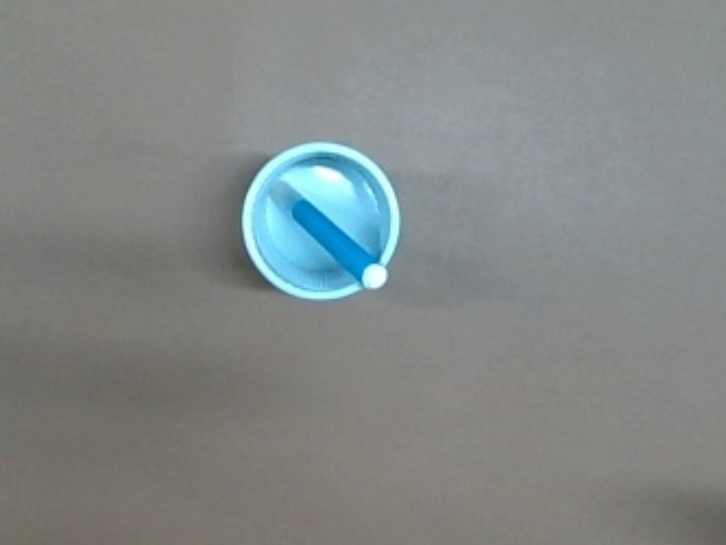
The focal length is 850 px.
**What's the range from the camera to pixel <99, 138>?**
~56.3 centimetres

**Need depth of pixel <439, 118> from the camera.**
~57.7 centimetres

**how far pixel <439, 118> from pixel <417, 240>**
~8.4 centimetres

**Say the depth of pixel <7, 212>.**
~56.4 centimetres

